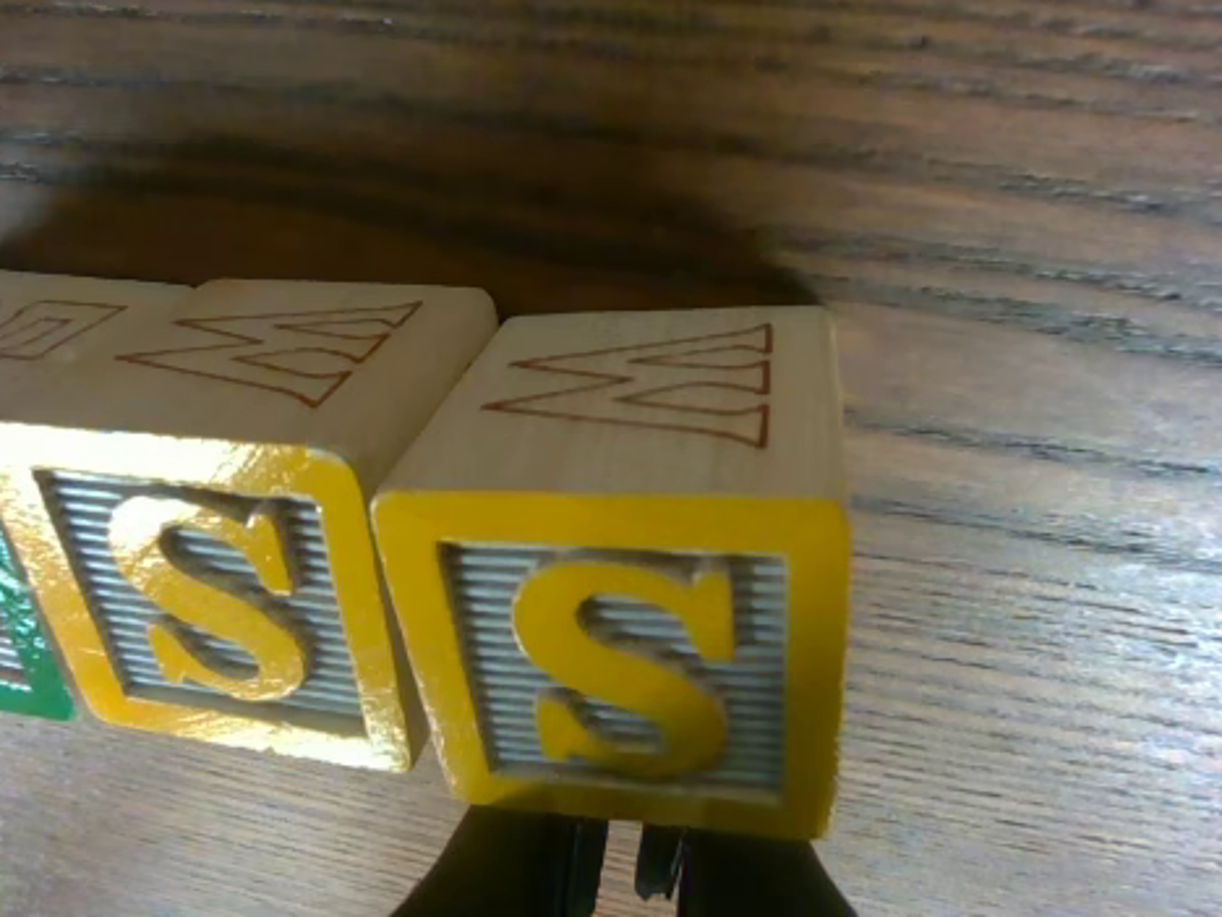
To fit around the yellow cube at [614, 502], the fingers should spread 1.1 in.
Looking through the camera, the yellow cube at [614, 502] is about 2.0 in away.
